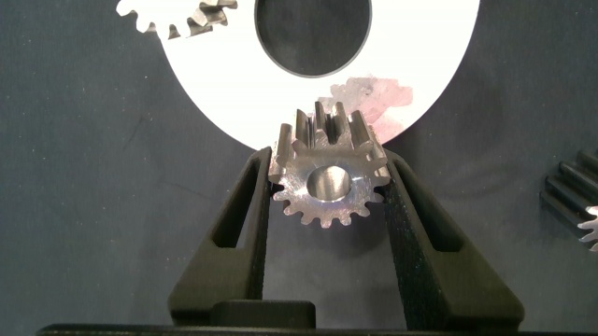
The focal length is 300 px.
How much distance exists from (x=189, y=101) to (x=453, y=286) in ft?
0.461

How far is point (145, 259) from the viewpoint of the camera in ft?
0.691

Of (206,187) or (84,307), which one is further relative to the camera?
(84,307)

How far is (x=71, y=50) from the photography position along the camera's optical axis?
0.478 feet

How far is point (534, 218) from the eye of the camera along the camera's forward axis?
184 millimetres

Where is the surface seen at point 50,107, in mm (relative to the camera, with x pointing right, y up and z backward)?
(-132, 32, -160)

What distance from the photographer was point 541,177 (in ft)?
0.558

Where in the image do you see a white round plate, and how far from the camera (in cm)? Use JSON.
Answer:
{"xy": [215, 84], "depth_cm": 14.6}

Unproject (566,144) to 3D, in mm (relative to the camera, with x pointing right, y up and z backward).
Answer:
(143, 12, -160)

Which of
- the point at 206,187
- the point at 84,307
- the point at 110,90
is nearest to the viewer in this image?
the point at 110,90

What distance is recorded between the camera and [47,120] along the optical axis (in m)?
0.164

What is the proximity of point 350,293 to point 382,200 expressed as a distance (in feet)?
0.451

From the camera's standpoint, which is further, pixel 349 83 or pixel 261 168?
pixel 349 83

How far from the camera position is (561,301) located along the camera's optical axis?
21.5 cm

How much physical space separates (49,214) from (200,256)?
18.4 cm

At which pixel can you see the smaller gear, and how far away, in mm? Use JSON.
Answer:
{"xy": [327, 182], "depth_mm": 110}

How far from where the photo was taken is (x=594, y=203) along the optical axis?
0.482 feet

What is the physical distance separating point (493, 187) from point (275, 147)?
0.450 feet

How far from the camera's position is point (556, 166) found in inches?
6.56

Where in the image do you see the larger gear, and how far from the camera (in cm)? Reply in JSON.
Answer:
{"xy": [579, 201], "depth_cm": 15.2}
